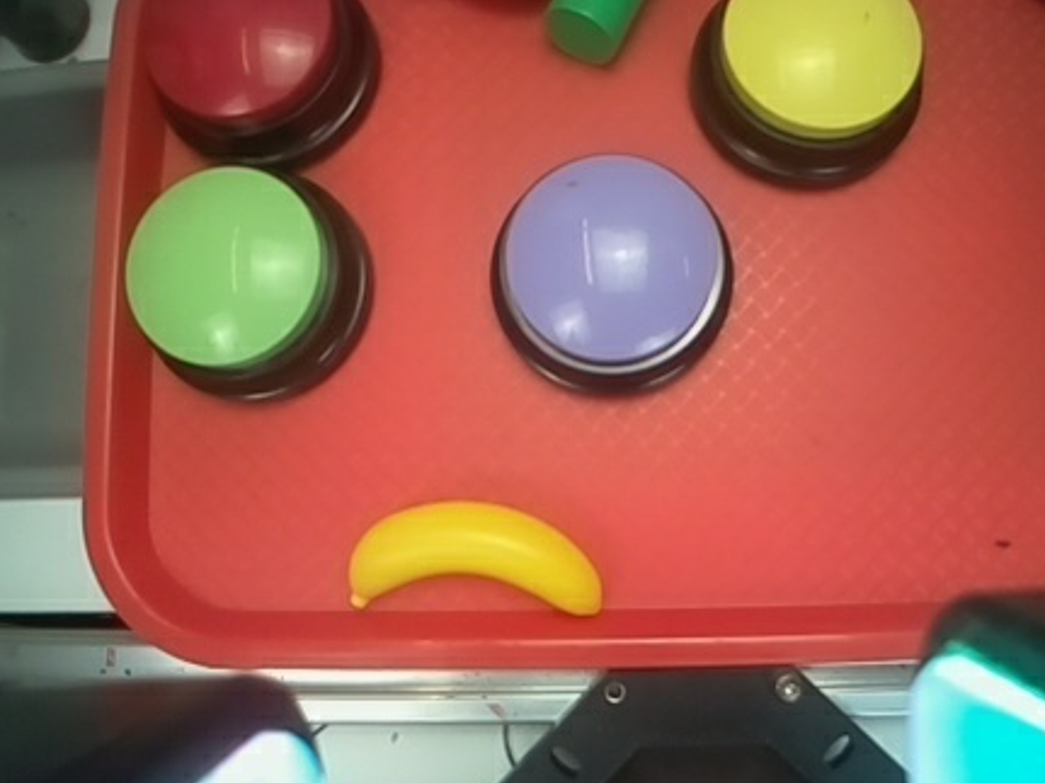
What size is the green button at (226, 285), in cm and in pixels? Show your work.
True span: about 6.8 cm
Opposite edges: (226, 168), (226, 367)
Span in the image = 367 - 168 = 199 px
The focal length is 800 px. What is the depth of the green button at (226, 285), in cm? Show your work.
Depth = focal length * true span / span in the image = 800 * 6.8 / 199 = 27.3 cm
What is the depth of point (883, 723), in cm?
28.6
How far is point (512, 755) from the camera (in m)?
0.291
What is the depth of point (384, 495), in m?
0.289
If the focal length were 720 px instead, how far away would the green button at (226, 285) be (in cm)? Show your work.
Depth = focal length * true span / span in the image = 720 * 6.8 / 199 = 24.6 cm
